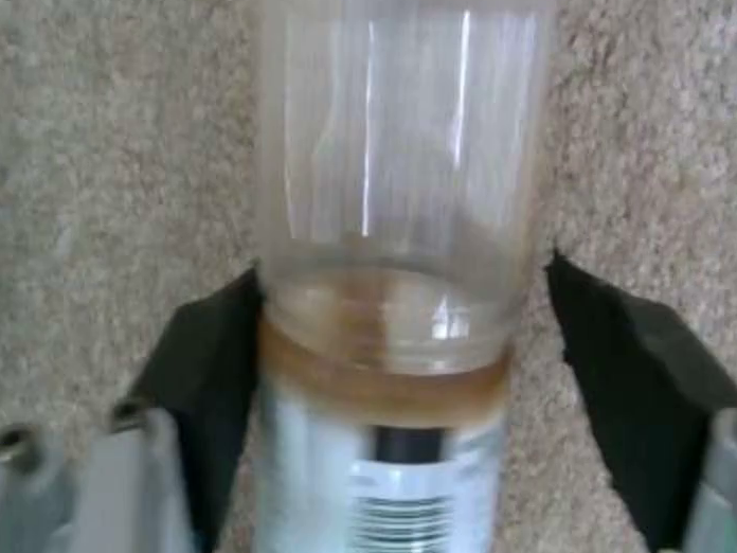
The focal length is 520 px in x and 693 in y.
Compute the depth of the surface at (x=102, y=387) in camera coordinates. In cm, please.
14.0
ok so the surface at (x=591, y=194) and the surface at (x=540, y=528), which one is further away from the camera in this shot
surface at (x=540, y=528)
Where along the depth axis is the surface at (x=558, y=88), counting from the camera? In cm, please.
12.7
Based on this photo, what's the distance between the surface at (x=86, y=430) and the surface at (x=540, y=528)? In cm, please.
13.5
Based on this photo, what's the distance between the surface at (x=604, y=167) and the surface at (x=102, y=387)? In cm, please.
14.1
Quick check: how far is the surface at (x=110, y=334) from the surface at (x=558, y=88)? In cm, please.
12.5
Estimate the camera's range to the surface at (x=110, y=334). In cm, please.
13.7
